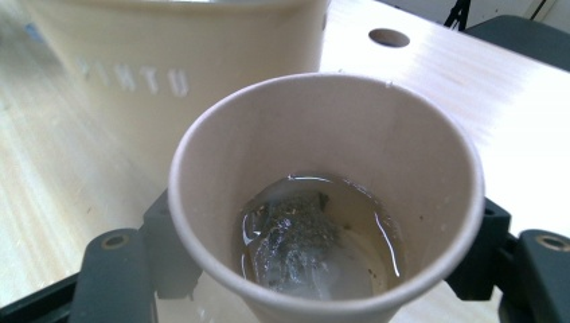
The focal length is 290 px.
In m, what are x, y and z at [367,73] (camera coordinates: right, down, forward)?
(0.086, -0.090, 0.300)

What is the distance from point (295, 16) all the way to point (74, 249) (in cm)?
17.5

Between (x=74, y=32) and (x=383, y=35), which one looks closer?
(x=74, y=32)

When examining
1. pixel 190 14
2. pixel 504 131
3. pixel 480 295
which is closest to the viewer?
pixel 480 295

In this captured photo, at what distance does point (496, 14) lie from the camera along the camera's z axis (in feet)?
3.989

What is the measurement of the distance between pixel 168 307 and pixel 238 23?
0.139 m

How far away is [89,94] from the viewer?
0.141 m

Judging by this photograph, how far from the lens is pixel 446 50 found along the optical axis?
0.339 m

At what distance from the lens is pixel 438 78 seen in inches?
11.77

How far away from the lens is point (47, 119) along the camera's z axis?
240 millimetres

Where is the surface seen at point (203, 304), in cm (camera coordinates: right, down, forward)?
(-4.2, 7.5, 15.2)

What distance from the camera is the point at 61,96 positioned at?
25.9 centimetres

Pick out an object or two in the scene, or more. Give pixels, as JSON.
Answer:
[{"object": "paper cup", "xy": [323, 202]}, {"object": "soaked tea bag", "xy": [289, 238]}]

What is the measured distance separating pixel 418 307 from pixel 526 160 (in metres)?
0.162

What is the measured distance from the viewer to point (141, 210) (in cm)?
18.7

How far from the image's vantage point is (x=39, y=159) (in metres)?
0.212

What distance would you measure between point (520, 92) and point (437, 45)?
0.105m

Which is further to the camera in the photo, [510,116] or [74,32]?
[510,116]
